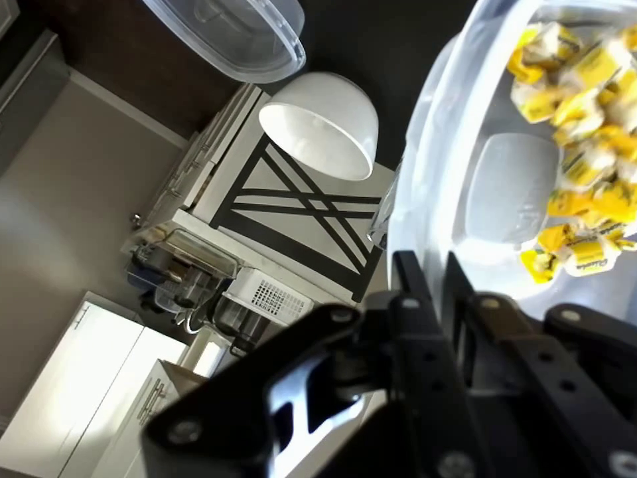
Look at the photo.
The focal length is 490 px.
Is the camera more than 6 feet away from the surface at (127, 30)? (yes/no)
yes

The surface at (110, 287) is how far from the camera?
around 12.4 feet

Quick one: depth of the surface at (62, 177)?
around 12.3 feet

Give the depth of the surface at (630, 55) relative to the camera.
around 0.5 feet

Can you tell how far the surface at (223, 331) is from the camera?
around 6.2 feet

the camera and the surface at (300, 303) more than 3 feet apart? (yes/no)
yes

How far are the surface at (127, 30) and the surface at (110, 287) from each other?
around 6.3 feet

